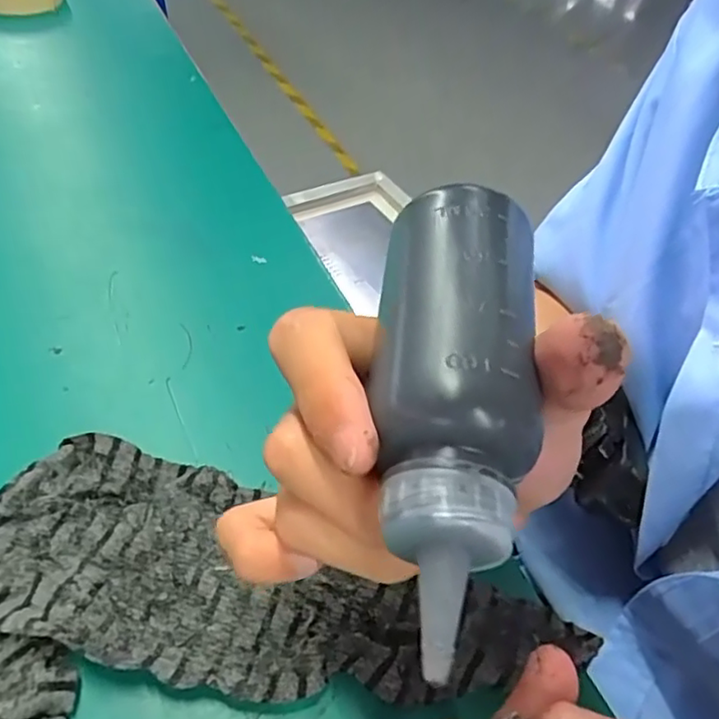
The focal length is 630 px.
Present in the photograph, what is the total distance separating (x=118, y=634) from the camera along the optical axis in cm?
23.3

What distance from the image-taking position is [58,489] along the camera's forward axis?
264mm

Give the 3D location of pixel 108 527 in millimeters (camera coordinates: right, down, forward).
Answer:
(-104, 70, 259)

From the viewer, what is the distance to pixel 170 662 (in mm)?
232

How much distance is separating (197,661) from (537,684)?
13.4 centimetres

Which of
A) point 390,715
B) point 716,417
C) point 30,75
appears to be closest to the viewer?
point 390,715

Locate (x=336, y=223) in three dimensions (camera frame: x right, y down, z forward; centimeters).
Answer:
(-4.0, -23.0, 106.0)

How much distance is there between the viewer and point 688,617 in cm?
28.0

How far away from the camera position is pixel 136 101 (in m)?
0.504

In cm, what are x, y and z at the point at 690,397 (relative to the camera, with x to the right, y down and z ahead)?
(14.0, 1.6, 26.9)

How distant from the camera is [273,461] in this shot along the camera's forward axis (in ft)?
0.532

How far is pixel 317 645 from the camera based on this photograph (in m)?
0.232

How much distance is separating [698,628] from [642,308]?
0.478 ft

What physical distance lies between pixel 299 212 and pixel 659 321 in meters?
0.799

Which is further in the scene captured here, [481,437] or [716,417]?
[716,417]

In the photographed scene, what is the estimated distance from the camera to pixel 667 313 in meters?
0.311

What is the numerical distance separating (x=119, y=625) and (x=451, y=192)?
7.77 inches

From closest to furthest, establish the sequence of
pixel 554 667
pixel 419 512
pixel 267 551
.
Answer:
pixel 419 512 → pixel 554 667 → pixel 267 551

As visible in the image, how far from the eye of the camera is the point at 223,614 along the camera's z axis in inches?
9.58

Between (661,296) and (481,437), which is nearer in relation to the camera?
(481,437)

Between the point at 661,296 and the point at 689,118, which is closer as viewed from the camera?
the point at 689,118

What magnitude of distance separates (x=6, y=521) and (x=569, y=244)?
31.8 centimetres

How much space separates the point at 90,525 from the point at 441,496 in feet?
0.612
